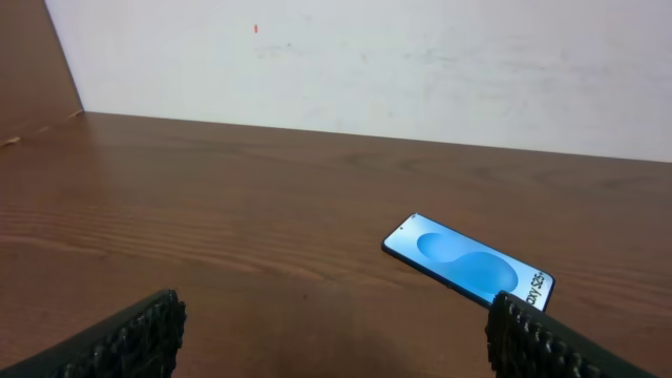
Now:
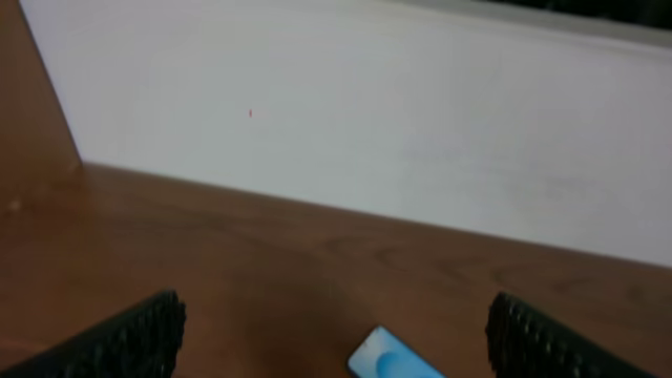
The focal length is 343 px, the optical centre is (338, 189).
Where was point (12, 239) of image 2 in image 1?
[8, 164]
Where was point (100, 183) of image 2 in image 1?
[103, 125]
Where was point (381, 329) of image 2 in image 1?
[418, 215]
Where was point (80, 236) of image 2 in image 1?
[81, 160]
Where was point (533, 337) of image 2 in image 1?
on the gripper
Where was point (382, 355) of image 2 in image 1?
[423, 235]
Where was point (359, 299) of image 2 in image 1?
[388, 197]
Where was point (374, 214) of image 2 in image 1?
[393, 138]
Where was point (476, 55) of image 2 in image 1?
out of view
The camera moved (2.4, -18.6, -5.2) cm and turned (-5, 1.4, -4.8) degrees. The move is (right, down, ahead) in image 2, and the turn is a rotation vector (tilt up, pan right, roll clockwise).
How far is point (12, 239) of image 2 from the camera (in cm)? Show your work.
Match in image 1: (8, 164)
Lens distortion: small
Without the rotation = (8, 164) rotated by (5, -1.4, 4.8) degrees = (-9, 104)
Disparity in y = 104 - 239 = -135 px
Pixels from centre = 104 - 189 = -85 px
Depth = (focal length * move down - pixels from centre * move ahead) / disparity = (343 * (-18.6) - (-85) * (-5.2)) / (-135) = (-6379.8 - 442) / (-135) = -6821.8 / (-135) = 50.5 cm
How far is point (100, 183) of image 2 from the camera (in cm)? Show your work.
Match in image 1: (103, 125)
Lens distortion: small
Without the rotation = (103, 125) rotated by (5, -1.4, 4.8) degrees = (93, 71)
Disparity in y = 71 - 183 = -112 px
Pixels from centre = 71 - 189 = -118 px
Depth = (focal length * move down - pixels from centre * move ahead) / disparity = (343 * (-18.6) - (-118) * (-5.2)) / (-112) = (-6379.8 - 613.6) / (-112) = -6993.4 / (-112) = 62.4 cm
